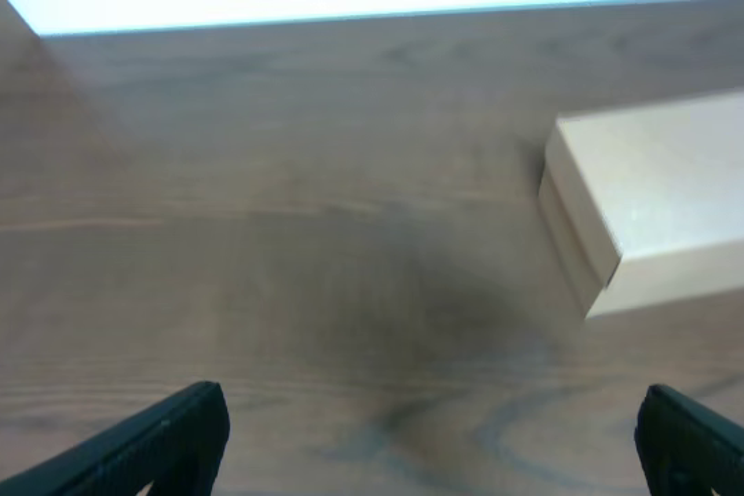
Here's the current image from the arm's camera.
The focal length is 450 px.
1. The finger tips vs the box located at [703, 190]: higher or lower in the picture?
lower
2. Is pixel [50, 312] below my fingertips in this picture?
no
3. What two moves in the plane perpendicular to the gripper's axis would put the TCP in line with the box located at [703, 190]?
right by 19.2 cm, down by 2.9 cm
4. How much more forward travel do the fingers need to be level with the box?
approx. 22.9 cm
